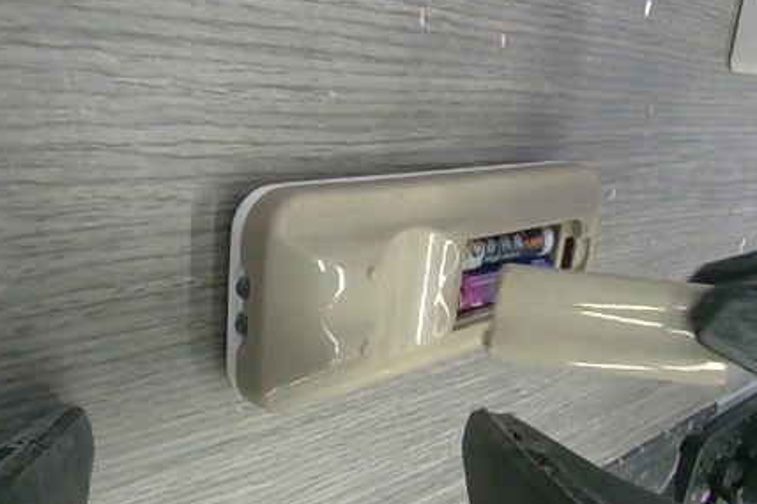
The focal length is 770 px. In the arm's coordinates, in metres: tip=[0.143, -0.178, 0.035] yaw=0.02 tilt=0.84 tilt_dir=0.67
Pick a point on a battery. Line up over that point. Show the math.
Battery: pixel (531, 243)
Where the gripper would land: (227, 391)
Offset right in the image: about 0.095 m
Offset up in the image: about 0.017 m
Image right, in the arm's axes = (cos(yaw), sin(yaw)) = (cos(0.02), sin(0.02)) = (1.000, 0.020)
Image up, in the arm's axes = (-sin(yaw), cos(yaw)) = (-0.020, 1.000)
Move = offset right * image right + offset up * image up = 0.095 * (1.000, 0.020) + 0.017 * (-0.020, 1.000) = (0.095, 0.019) m
Target = tip + move = (0.143, -0.178) + (0.095, 0.019) = (0.238, -0.159) m
Length of the move = sqrt(0.095^2 + 0.019^2) = 0.097 m
Lined up already (within 0.02 m)? 0.097 >= 0.02, so no
